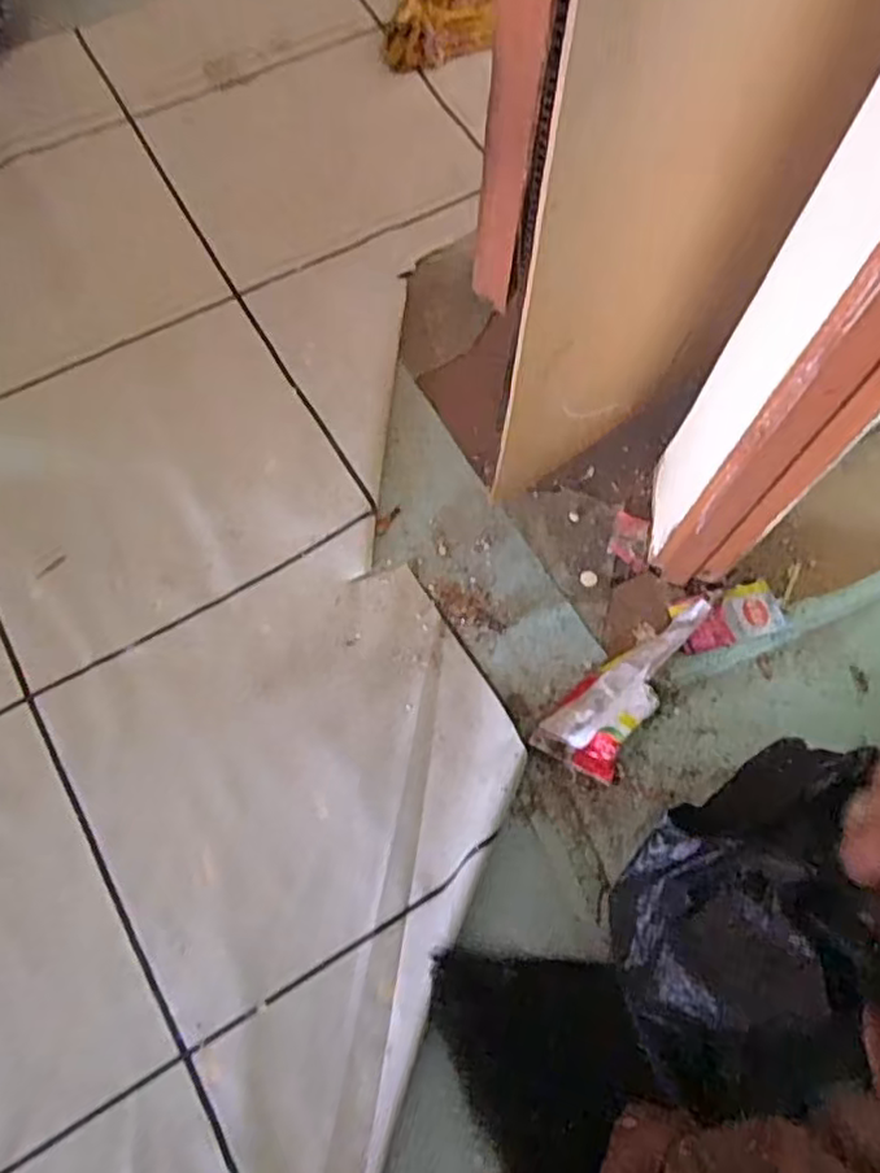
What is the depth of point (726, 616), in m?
0.616
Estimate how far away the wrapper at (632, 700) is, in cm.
58.0
